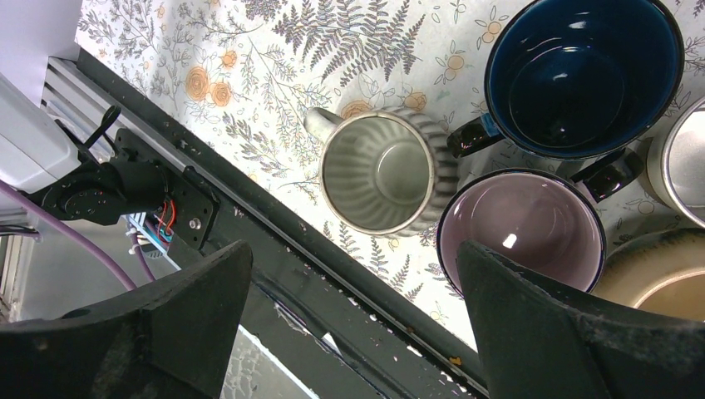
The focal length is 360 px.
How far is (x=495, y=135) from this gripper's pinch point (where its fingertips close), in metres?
0.122

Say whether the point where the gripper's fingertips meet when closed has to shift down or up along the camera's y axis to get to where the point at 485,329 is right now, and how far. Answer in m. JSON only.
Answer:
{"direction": "down", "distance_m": 0.023}

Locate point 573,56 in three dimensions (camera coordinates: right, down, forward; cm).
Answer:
(15.1, -10.2, 24.7)

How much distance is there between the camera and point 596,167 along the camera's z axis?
198 millimetres

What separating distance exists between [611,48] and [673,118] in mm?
64

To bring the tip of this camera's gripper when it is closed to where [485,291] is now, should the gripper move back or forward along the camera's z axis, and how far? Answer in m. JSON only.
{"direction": "back", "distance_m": 0.032}

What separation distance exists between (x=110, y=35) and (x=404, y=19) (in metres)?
0.418

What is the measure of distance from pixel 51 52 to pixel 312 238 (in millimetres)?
532

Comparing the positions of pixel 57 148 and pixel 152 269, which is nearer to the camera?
pixel 57 148

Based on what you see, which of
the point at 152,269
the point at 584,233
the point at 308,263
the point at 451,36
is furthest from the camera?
the point at 152,269

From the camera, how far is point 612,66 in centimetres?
23.4

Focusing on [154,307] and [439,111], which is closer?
[154,307]

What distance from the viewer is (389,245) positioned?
1.093 feet

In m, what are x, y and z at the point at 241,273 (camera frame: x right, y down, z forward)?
(-0.043, 0.026, 0.135)

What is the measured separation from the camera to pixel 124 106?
503mm

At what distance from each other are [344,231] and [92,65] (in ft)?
1.566

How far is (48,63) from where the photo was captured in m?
0.555

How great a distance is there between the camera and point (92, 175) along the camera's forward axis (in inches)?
13.81

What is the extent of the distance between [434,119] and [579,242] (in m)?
0.146

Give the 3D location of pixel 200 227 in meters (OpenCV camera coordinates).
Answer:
(-0.186, 0.028, 0.430)

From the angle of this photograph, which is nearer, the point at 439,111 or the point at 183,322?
the point at 183,322

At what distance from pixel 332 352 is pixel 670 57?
0.347 metres

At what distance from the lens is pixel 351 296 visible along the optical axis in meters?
0.358

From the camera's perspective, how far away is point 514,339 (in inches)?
3.76

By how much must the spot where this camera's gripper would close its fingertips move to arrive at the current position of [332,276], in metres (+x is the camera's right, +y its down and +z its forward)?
(-0.024, 0.059, 0.231)

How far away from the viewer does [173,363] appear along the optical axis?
3.41 inches

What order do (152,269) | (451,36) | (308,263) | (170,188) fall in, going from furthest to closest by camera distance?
(152,269) > (170,188) > (308,263) > (451,36)
